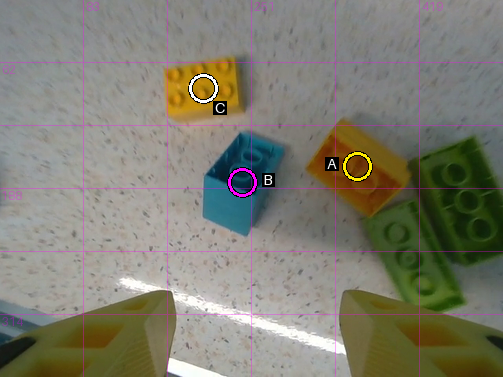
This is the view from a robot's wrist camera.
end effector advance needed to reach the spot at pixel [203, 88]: 13.4 cm.
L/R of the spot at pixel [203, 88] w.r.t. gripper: Left.
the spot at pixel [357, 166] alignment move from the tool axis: 5.5 cm right, 1.0 cm up.
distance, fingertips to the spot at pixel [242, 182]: 9.0 cm.
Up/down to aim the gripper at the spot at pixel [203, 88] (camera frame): Up.
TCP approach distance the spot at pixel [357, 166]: 8.8 cm.
